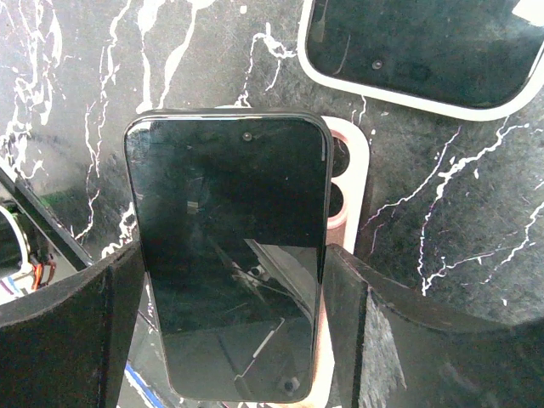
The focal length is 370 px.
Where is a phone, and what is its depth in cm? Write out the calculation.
Location: (228, 246)
Edge pixels: (142, 253), (323, 258)
Span in pixels = √((323 - 142)² + (258 - 253)²) = 181 px
Actual span ≈ 6.8 cm
Distance = focal length × actual span / span in pixels = 370 × 6.8 / 181 = 13.9 cm
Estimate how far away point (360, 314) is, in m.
0.100
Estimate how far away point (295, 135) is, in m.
0.116
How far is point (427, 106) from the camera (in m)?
0.114
